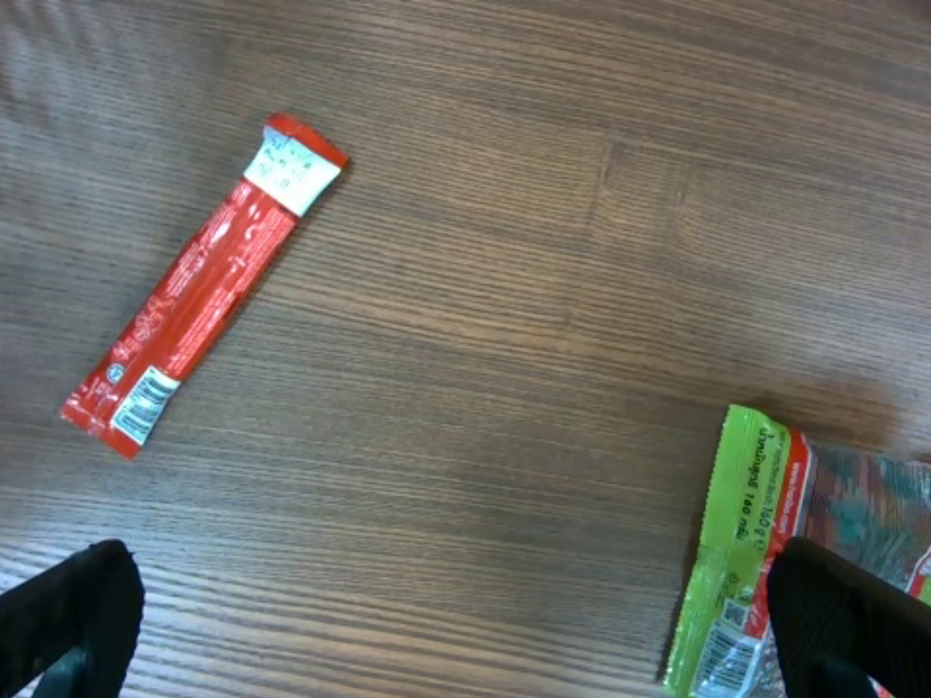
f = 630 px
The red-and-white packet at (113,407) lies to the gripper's left.
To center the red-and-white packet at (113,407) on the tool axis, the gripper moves 14 cm to the left and 6 cm down.
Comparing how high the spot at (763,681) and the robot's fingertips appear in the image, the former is lower.
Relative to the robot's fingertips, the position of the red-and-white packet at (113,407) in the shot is higher.
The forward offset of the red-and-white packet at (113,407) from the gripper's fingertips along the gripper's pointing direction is 15 cm.
